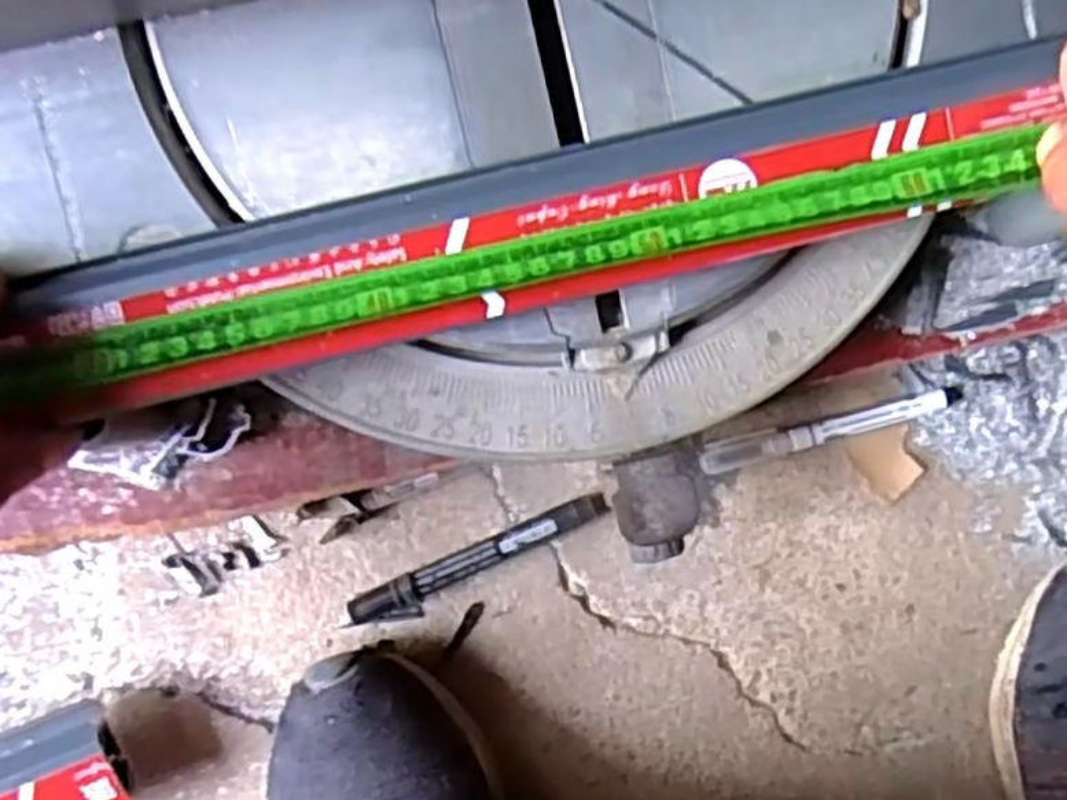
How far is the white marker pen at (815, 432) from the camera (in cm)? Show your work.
Edge pixels: (698, 463), (962, 397)
Physical size across the view ≈ 13.9 cm
Apparent size = √((962 − 698)² + (463 − 397)²) = 272 px
Focal length ≈ 980 px
Distance = focal length × physical size / apparent size = 980 × 13.9 / 272 = 50.1 cm
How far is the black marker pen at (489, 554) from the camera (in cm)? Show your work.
Edge pixels: (347, 624), (610, 507)
Physical size across the view ≈ 14.2 cm
Apparent size = √((610 − 347)² + (624 − 507)²) = 288 px
Distance = focal length × physical size / apparent size = 980 × 14.2 / 288 = 48.3 cm
